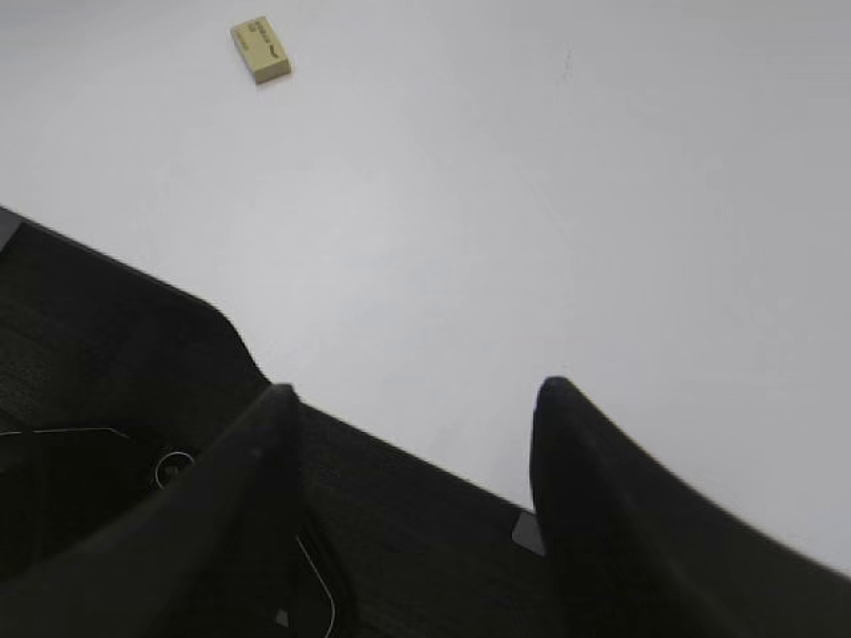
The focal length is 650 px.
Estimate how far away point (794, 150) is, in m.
0.358
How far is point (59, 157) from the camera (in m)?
0.341
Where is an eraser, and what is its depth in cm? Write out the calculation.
Position in the image: (261, 49)
Edge pixels: (244, 58), (278, 41)
Size in the image = √((278 - 244)² + (58 - 41)²) = 38 px
True size ≈ 2.1 cm
Distance from the camera = focal length · true size / size in the image = 650 · 2.1 / 38 = 35.9 cm
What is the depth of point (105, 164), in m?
0.340
